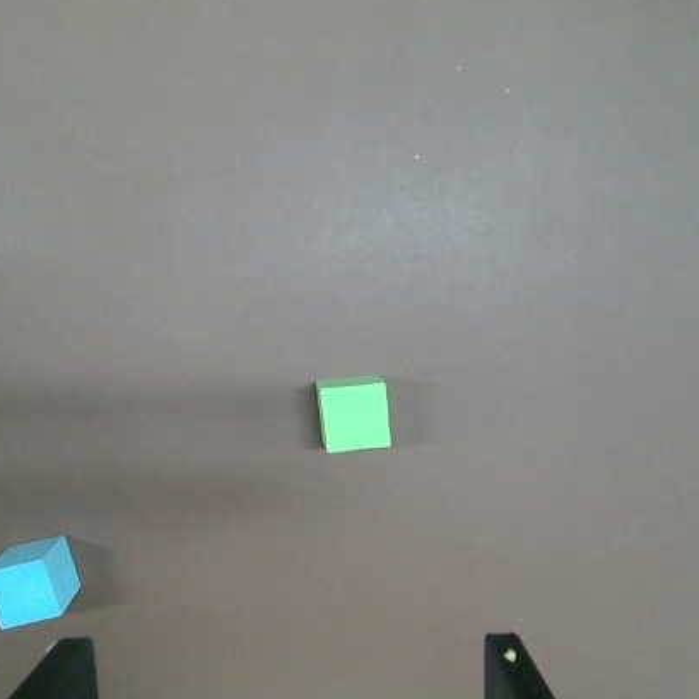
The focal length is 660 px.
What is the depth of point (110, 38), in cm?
58.4
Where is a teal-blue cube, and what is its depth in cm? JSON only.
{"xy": [33, 583], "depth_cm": 60.3}
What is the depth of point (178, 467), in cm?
65.4
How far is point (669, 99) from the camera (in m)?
0.612
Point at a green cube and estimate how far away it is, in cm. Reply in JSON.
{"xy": [352, 400], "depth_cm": 59.1}
